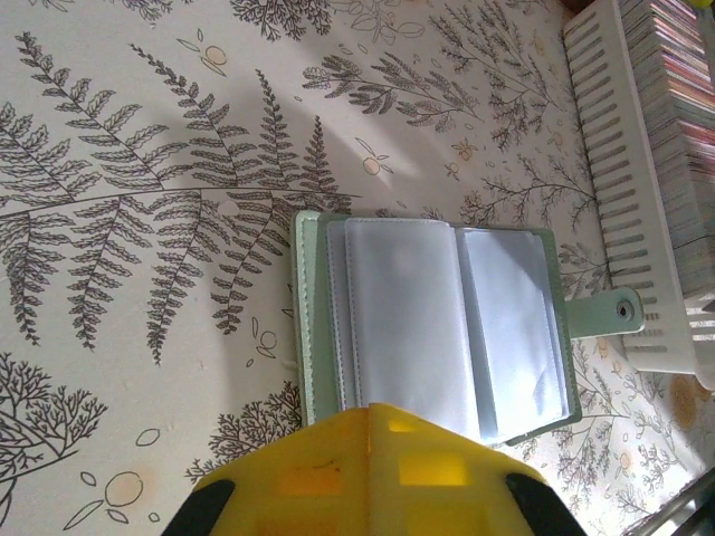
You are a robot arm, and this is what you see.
I want to know how far the floral desk located at 134,168 is from the camera. Report lengths in centimeters. Answer in JSON. Answer: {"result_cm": 13.5}
How far does the card holder located at 436,324 lie from the point of view of this shot in centimeters? Answer in JSON. Answer: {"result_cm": 17.2}
What distance separates point 287,474 from the camera in centimeters? Answer in JSON. Answer: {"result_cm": 7.1}
Can you tell how far point 85,67 is from the camera in centimeters? Answer in JSON. Answer: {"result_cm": 13.2}
ok so point 322,430 and point 244,149, which one is further away from the camera in this shot
Answer in JSON. Answer: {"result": "point 244,149"}
what is distance of point 98,216 to the camera
Report lengths in centimeters. Answer in JSON. Answer: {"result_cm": 12.7}
What is the depth value of point 379,321 in centimeters? Answer in JSON. Answer: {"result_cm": 15.9}
